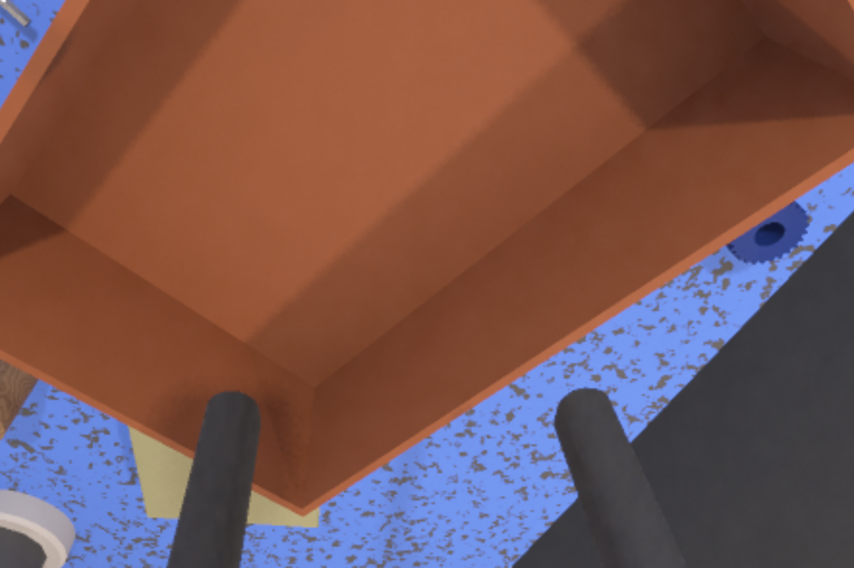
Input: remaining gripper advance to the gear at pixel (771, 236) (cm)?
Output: Roughly 13.2cm.
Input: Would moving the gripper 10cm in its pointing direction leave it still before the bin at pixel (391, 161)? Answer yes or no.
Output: Yes.
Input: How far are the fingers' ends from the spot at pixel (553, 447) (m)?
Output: Roughly 0.283m.
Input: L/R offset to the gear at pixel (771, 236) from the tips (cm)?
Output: Right 18.1cm.
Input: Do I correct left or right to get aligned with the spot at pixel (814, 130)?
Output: Right.
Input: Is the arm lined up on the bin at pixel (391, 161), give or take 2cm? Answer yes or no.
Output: Yes.
